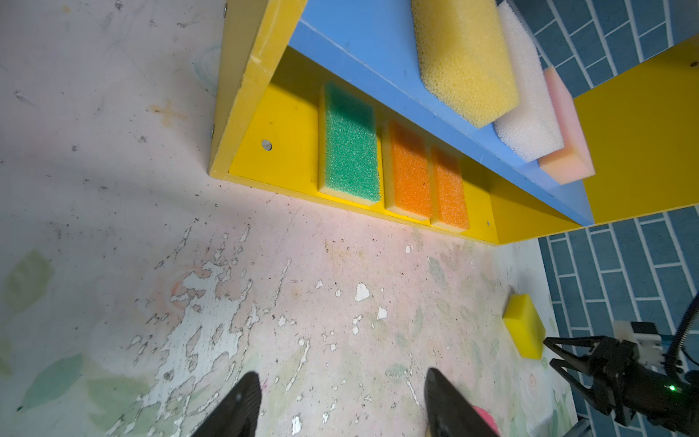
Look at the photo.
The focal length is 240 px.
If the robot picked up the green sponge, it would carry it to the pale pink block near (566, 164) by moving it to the right in the frame.
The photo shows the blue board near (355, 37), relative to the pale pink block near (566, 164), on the left.
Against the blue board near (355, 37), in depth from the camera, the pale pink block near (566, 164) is farther.
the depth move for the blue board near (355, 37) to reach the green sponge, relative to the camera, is farther
